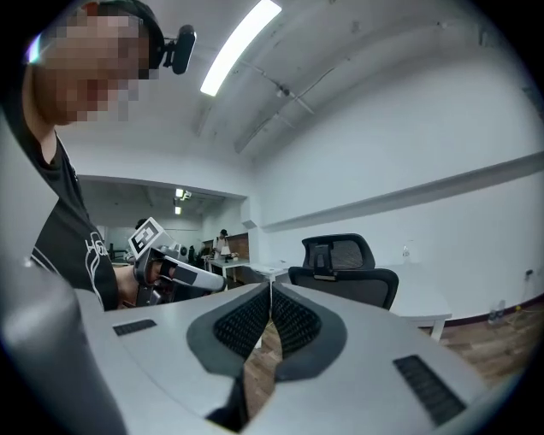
Work out whether the chair at x=345, y=276 or the point at x=270, y=233 is the more distant one. point at x=270, y=233
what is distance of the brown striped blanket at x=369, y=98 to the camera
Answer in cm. No brown striped blanket in view
